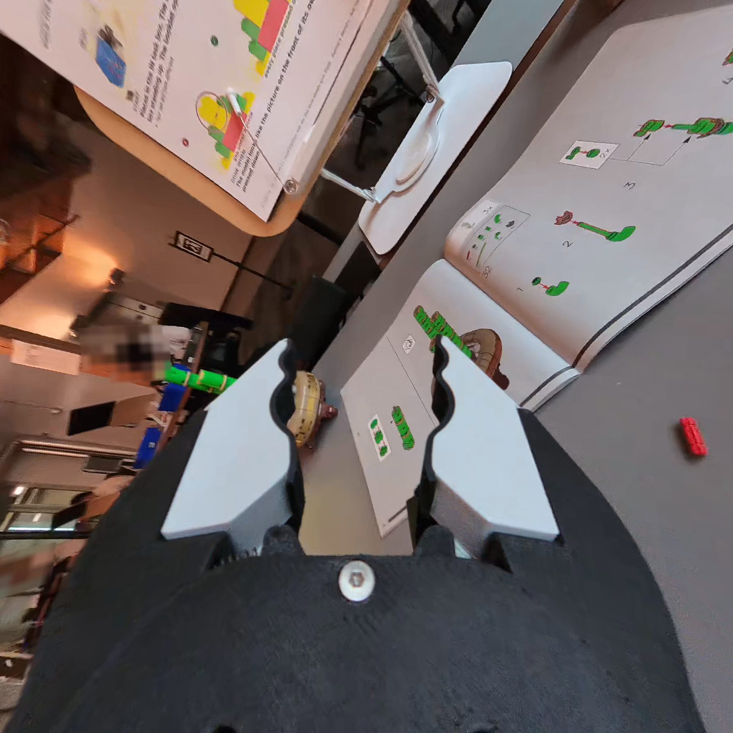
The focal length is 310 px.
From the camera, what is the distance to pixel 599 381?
0.549ft

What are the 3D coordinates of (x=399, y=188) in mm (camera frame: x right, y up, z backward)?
(44, 238, -411)

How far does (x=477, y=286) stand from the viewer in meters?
0.261

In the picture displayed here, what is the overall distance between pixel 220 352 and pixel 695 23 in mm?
2944

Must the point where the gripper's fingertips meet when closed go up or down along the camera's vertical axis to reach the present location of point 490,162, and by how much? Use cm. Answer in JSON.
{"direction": "up", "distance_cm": 18.0}

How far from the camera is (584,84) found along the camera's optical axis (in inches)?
9.14

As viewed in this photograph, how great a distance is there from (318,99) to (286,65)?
36 millimetres

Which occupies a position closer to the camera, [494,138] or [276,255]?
[494,138]

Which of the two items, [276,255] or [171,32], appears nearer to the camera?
[171,32]

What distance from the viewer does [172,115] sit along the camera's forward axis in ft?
0.974

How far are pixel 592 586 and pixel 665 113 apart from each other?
0.264 meters

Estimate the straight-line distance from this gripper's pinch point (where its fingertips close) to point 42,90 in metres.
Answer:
6.756

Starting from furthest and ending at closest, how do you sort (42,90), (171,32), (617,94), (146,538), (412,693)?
(42,90) > (171,32) > (617,94) > (146,538) > (412,693)

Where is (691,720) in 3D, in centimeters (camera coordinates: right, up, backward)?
(4.2, -4.6, -4.0)

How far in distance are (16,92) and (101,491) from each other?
5.034m

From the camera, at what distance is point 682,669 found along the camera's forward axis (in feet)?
0.145

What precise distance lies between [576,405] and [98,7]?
48.0 centimetres

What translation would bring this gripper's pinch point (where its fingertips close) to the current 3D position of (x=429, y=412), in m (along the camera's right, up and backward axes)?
(0.053, -0.053, -0.105)

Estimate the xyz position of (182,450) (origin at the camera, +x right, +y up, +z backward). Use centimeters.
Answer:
(-4.7, -2.1, -7.8)

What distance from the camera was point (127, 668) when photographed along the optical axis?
0.042m

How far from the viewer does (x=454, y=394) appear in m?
0.096

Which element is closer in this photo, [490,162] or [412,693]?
[412,693]

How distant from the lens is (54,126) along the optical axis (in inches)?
181.11

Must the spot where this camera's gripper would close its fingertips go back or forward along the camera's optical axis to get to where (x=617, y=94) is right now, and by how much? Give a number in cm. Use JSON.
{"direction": "forward", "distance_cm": 5.6}

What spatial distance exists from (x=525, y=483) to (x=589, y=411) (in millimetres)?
129

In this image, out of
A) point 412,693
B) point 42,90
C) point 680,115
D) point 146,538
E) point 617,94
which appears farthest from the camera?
point 42,90

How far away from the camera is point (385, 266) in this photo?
1.323 ft
